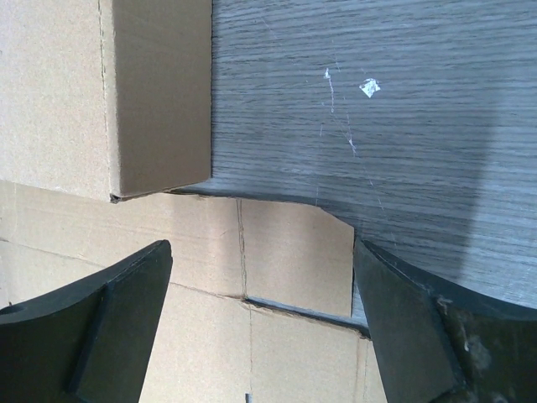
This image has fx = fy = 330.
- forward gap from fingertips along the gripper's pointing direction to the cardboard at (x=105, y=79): 2.8cm.
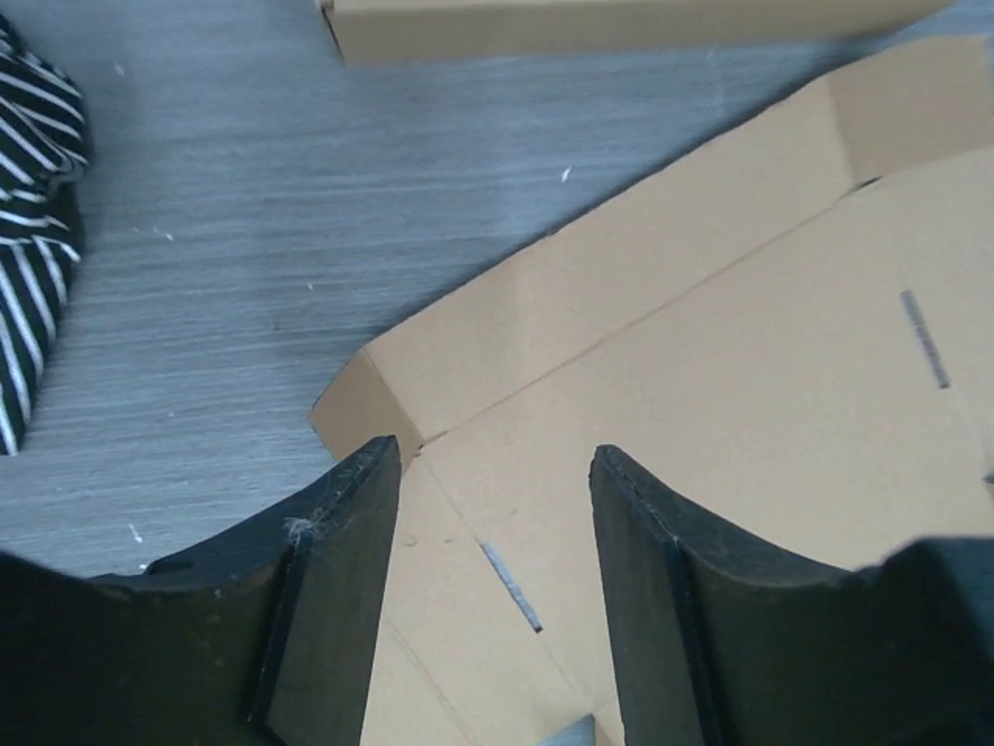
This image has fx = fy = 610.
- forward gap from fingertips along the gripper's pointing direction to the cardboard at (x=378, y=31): 16.9cm.
